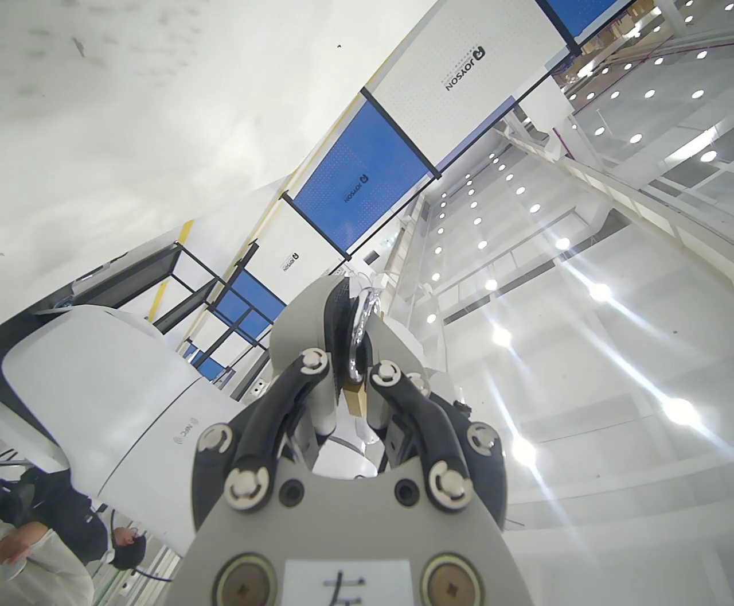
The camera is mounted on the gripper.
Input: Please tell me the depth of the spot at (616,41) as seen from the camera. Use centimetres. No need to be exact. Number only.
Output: 359
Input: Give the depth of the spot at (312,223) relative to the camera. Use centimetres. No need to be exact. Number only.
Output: 386
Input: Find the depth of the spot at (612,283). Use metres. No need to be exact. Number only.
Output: 3.89
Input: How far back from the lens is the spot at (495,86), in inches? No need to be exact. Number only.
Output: 95
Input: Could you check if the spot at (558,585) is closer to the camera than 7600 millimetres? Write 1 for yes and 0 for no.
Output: 1
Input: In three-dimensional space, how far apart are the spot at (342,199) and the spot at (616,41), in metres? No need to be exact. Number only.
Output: 4.97
